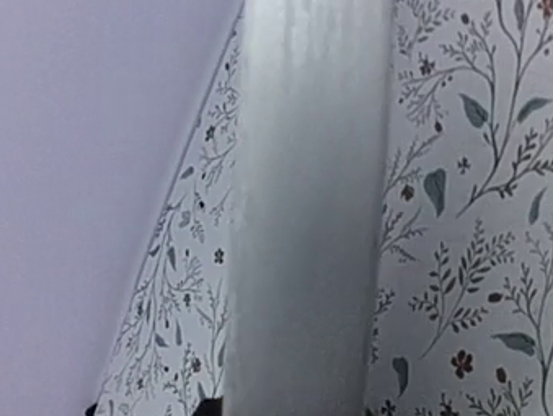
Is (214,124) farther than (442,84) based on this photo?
Yes

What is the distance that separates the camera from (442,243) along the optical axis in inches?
14.40

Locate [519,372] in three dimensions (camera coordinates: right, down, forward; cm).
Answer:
(14.5, 10.3, 30.6)

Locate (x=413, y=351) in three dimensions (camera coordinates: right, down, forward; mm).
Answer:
(94, 100, 369)

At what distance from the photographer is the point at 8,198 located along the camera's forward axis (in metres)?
0.588

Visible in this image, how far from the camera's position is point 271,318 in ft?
0.221

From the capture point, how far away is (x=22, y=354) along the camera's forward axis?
2.194 ft

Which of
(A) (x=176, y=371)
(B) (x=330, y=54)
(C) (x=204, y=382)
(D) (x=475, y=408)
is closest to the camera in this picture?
(B) (x=330, y=54)

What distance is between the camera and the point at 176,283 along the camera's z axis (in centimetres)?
62.2

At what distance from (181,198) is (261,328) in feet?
1.931

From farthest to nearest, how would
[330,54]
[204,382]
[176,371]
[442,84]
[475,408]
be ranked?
[176,371] → [204,382] → [442,84] → [475,408] → [330,54]

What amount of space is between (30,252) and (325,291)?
2.085 ft

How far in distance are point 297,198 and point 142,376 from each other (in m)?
0.641

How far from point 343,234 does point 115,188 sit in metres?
0.622

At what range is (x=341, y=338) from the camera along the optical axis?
0.068m

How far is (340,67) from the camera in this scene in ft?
0.211

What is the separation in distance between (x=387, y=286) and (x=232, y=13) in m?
0.406

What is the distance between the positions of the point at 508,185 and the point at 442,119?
0.074m

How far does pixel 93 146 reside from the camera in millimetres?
619

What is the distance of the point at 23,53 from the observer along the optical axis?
0.536 metres

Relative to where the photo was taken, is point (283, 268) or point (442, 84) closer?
point (283, 268)

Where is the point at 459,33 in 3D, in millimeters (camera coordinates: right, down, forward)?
(135, -126, 380)

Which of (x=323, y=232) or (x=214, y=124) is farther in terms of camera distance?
(x=214, y=124)
